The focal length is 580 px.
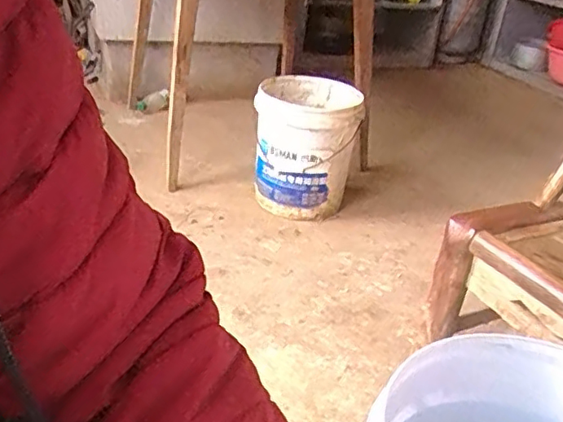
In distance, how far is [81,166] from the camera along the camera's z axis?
0.23 metres

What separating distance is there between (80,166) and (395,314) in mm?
1005

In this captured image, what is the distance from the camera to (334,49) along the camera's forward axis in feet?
8.55

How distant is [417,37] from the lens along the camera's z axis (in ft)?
9.10

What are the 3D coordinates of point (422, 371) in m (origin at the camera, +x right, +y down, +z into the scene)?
(0.142, 0.161, 0.583)

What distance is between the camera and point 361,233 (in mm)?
1430

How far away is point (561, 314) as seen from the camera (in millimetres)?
784

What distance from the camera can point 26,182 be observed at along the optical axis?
212 mm

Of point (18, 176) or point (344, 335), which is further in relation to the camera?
point (344, 335)

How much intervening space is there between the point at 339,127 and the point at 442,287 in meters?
0.52

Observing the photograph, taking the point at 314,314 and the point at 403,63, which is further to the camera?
the point at 403,63

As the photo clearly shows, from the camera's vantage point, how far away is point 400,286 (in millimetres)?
1239

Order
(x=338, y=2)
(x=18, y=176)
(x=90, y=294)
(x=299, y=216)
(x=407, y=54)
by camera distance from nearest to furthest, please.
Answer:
(x=18, y=176), (x=90, y=294), (x=299, y=216), (x=338, y=2), (x=407, y=54)

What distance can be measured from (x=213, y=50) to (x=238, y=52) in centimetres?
11.2

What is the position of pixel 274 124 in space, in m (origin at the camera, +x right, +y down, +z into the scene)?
(-0.017, -0.204, 1.366)

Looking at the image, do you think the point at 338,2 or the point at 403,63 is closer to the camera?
the point at 338,2

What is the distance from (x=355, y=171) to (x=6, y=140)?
155.6cm

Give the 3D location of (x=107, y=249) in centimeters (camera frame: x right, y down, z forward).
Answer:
(-7.5, 1.7, 25.3)

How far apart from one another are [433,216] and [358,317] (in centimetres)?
52.1

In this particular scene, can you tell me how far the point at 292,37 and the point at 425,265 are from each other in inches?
40.18

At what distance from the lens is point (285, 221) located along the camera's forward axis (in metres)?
1.46

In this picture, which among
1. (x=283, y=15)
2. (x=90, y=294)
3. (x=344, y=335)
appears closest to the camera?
(x=90, y=294)

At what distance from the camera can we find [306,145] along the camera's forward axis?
134.9 cm
